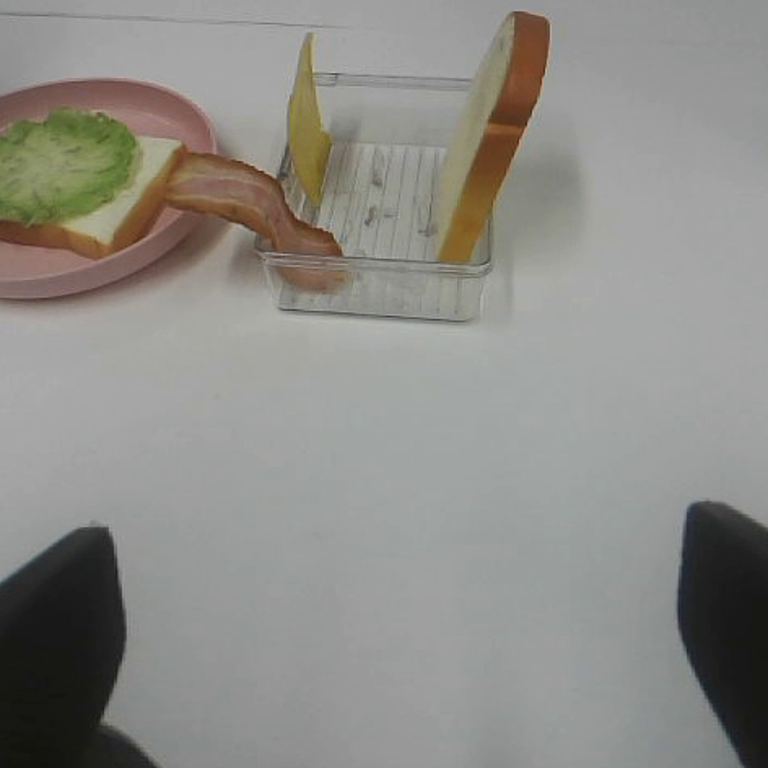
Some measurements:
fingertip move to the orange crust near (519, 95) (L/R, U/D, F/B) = right by 7.2 cm; up by 5.0 cm; forward by 32.2 cm
